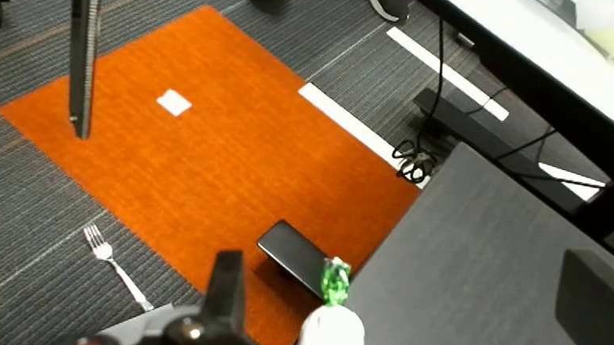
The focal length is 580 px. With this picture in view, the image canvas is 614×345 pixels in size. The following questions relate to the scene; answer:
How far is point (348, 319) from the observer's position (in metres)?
0.191

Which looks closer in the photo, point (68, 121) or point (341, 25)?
point (68, 121)

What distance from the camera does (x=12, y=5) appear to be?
1278 millimetres

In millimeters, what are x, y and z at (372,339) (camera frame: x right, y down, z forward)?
(23, 59, 203)

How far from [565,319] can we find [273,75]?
130.5cm

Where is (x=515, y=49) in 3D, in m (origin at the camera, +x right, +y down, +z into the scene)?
(0.194, -0.114, 0.557)

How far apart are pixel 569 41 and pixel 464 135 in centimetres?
78.7

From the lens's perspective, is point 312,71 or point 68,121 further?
point 312,71

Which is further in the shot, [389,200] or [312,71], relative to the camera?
[312,71]

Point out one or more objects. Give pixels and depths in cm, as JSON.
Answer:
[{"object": "sweet", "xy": [332, 337], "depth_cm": 18.4}]

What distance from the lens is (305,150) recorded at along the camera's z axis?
1.309 metres

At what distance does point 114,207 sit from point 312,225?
0.390 m

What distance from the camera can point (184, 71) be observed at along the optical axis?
4.350 ft

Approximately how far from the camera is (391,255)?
230mm

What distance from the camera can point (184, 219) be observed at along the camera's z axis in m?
1.097

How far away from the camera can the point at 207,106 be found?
128.7 cm

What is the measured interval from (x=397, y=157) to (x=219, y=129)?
42.7 centimetres

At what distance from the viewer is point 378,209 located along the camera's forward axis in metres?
1.279
